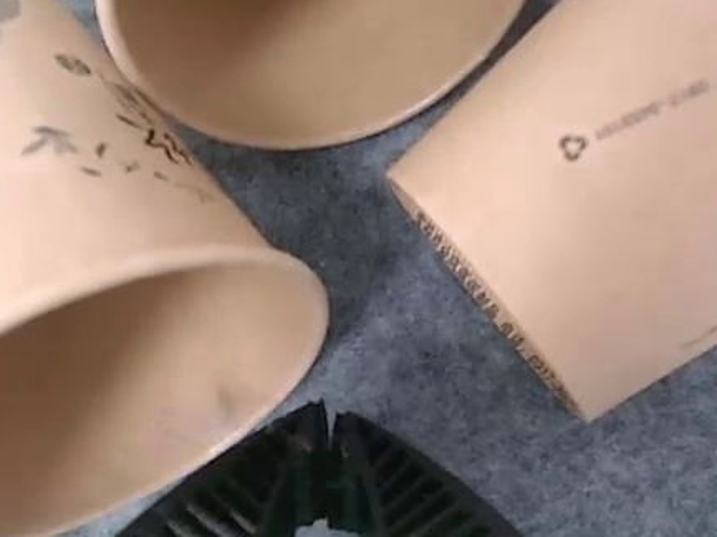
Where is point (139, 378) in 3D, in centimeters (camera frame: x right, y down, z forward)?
(-4.5, 2.3, 15.3)

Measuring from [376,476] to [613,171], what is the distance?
0.185ft

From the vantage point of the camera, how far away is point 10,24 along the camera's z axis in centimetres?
12.2

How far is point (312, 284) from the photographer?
11.4cm

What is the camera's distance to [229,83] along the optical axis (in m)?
0.151

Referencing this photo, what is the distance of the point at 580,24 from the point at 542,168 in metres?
0.023

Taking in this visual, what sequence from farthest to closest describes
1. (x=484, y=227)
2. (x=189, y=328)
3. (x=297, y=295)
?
1. (x=189, y=328)
2. (x=297, y=295)
3. (x=484, y=227)

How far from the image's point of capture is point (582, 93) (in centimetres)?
10.4

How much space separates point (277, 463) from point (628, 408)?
0.234ft

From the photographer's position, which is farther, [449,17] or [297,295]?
[449,17]

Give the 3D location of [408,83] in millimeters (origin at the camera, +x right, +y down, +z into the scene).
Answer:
(11, -39, 162)

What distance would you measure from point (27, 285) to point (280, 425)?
5.1 centimetres

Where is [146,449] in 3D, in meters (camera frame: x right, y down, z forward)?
(-0.041, 0.035, 0.145)

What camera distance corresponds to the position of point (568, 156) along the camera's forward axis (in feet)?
0.337

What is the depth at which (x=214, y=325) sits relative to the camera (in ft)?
0.504

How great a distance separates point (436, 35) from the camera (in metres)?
0.160

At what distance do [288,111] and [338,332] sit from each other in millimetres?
48

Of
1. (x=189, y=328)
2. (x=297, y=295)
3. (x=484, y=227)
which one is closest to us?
(x=484, y=227)

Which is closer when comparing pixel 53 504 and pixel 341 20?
pixel 53 504

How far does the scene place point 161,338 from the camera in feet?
0.512

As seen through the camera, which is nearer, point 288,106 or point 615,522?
point 615,522

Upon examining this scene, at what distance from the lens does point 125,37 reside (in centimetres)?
12.3

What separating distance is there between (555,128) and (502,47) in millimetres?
69
